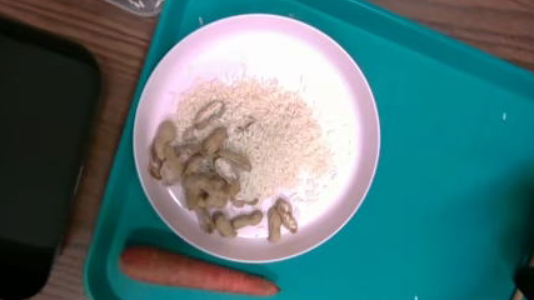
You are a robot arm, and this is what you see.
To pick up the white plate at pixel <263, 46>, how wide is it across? ~18.6 cm
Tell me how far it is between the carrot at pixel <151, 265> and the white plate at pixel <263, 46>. ~18.5 cm
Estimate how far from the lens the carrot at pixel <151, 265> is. ~30.5 cm
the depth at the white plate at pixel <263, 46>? ~30.7 cm
